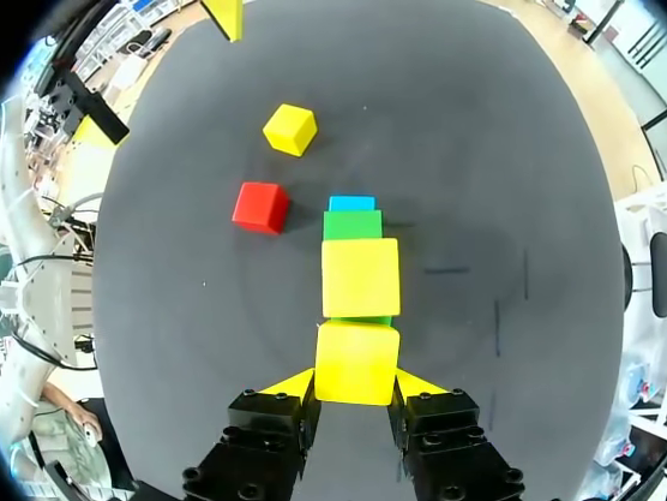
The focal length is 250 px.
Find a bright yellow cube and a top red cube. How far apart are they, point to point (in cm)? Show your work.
Bright yellow cube: pixel (361, 270), depth ≈ 9.7 cm
Top red cube: pixel (263, 203), depth ≈ 16.0 cm
Offset in the image plane ≈ 8.4 cm
Depth offset = 16.0 - 9.7 = 6.3 cm
Straight-line distance = √(offset in the image plane² + depth offset²) = √(8.4² + 6.3²) = 10.5 cm
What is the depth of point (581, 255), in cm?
18.2
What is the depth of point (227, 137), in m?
0.19
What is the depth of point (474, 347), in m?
0.18
